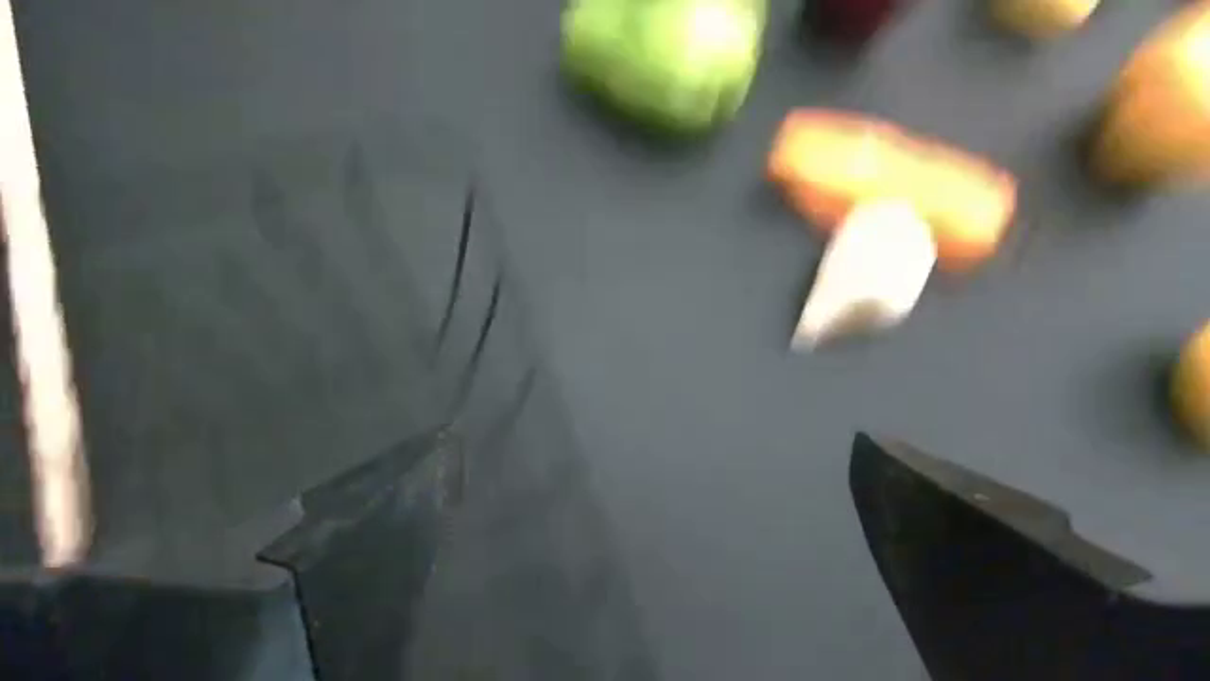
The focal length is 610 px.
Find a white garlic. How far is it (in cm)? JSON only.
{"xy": [880, 256], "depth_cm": 29.5}
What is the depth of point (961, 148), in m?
0.36
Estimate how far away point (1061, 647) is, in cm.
6.3
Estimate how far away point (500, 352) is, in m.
0.30
